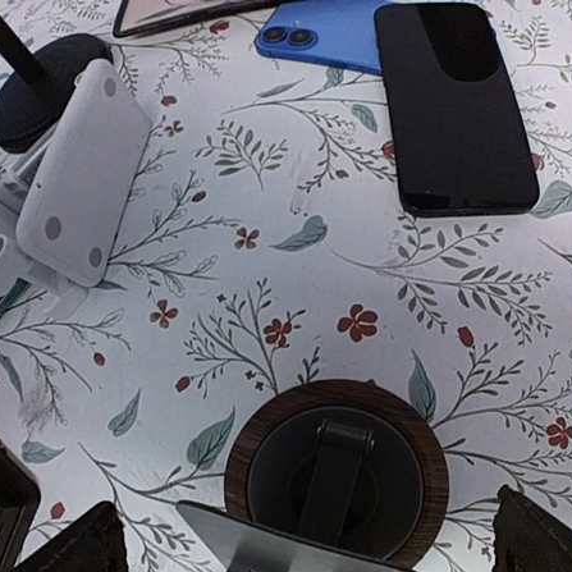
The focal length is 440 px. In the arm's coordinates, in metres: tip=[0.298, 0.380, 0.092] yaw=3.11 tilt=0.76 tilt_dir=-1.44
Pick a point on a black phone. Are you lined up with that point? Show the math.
Black phone: pixel (460, 135)
Spot straight below the gripper: (308, 528)
Error right in the picture: about 0.070 m
Error up in the picture: about 0.160 m
Picture right, in the arm's axes = (cos(yaw), sin(yaw)) = (cos(3.11), sin(3.11)) = (-1.000, 0.032)
Picture up, in the arm's axes = (-sin(yaw), cos(yaw)) = (-0.032, -1.000)
Move = error right * picture right + error up * picture up = 0.070 * (-1.000, 0.032) + 0.160 * (-0.032, -1.000) = (-0.075, -0.158) m
Goal = tip + move = (0.298, 0.380) + (-0.075, -0.158) = (0.223, 0.222) m
Distance to move = sqrt((-0.075)^2 + (-0.158)^2) = 0.175 m
Lined up (within 0.02 m)? 0.175 >= 0.02, so no
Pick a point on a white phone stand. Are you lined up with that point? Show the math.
White phone stand: pixel (53, 239)
Spot straight below the gripper: (308, 528)
Error right in the picture: about -0.115 m
Error up in the picture: about 0.102 m
Picture right, in the arm's axes = (cos(yaw), sin(yaw)) = (cos(3.11), sin(3.11)) = (-1.000, 0.032)
Picture up, in the arm's axes = (-sin(yaw), cos(yaw)) = (-0.032, -1.000)
Move = error right * picture right + error up * picture up = -0.115 * (-1.000, 0.032) + 0.102 * (-0.032, -1.000) = (0.112, -0.106) m
Goal = tip + move = (0.298, 0.380) + (0.112, -0.106) = (0.410, 0.274) m
Distance to move = sqrt(0.112^2 + (-0.106)^2) = 0.154 m
Lined up (within 0.02 m)? 0.154 >= 0.02, so no
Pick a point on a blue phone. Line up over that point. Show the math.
Blue phone: pixel (332, 32)
Spot straight below the gripper: (308, 528)
Error right in the picture: about 0.011 m
Error up in the picture: about 0.254 m
Picture right, in the arm's axes = (cos(yaw), sin(yaw)) = (cos(3.11), sin(3.11)) = (-1.000, 0.032)
Picture up, in the arm's axes = (-sin(yaw), cos(yaw)) = (-0.032, -1.000)
Move = error right * picture right + error up * picture up = 0.011 * (-1.000, 0.032) + 0.254 * (-0.032, -1.000) = (-0.019, -0.254) m
Goal = tip + move = (0.298, 0.380) + (-0.019, -0.254) = (0.279, 0.126) m
Distance to move = sqrt((-0.019)^2 + (-0.254)^2) = 0.255 m
Lined up already (within 0.02 m)? 0.255 >= 0.02, so no
